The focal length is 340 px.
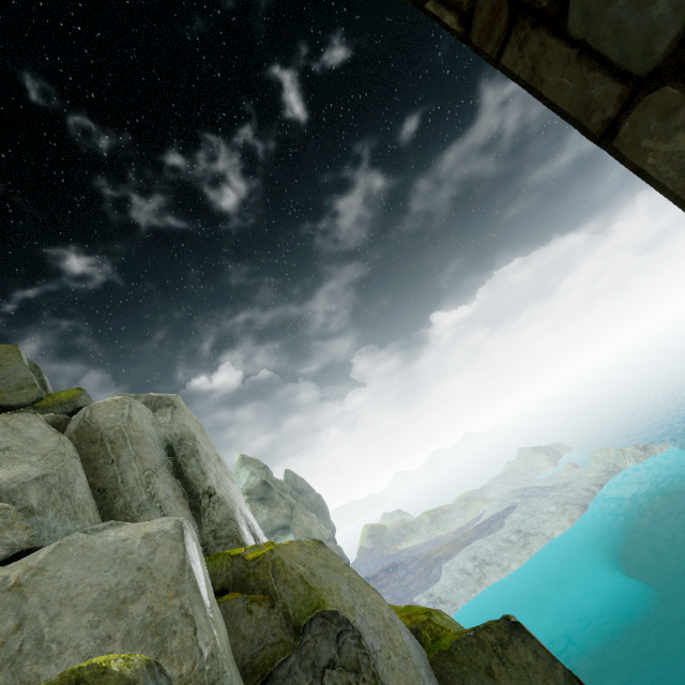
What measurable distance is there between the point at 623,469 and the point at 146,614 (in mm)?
69834

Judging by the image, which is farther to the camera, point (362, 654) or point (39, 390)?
point (39, 390)

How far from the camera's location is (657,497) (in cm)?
4975

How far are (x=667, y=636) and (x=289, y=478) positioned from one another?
56.5 metres

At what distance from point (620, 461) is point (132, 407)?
69338 mm

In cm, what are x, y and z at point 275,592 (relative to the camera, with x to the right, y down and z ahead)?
(-168, 627, 859)

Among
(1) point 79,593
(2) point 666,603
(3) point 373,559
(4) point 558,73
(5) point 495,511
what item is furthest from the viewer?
(3) point 373,559

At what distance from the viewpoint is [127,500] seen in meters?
9.97

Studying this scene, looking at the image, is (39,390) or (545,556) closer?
(39,390)

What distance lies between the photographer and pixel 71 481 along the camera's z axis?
8250mm

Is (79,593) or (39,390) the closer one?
(79,593)

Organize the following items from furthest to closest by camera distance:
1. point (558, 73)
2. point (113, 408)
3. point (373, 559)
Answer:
point (373, 559) → point (113, 408) → point (558, 73)

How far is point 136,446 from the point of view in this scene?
1108cm

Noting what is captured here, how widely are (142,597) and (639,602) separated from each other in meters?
45.3

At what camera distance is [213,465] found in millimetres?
14891

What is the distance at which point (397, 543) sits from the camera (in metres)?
71.9

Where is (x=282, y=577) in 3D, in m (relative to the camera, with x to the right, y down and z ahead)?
(-1.57, 6.10, 8.90)

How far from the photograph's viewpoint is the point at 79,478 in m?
8.66

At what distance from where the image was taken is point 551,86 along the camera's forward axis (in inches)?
50.0

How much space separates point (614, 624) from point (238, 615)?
1586 inches

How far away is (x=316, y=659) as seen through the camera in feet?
25.5

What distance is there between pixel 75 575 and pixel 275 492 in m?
58.2

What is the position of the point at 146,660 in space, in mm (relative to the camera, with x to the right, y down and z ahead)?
(-1075, 1743, 1875)
